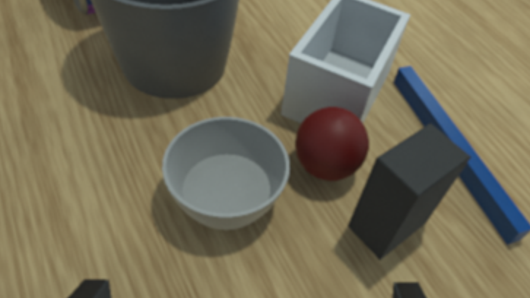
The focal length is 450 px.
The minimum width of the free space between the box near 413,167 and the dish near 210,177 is 50mm.
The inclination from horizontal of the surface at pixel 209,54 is 82 deg.
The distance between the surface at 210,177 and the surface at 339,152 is 98mm.
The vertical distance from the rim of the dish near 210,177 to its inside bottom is 31mm.
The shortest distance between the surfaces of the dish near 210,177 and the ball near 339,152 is 13mm.
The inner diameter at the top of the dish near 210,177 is 81mm.
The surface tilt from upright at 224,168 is 90 deg.
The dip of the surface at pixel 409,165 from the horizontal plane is 0 deg.
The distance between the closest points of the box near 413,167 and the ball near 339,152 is 23mm.
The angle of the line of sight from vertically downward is 39 deg.
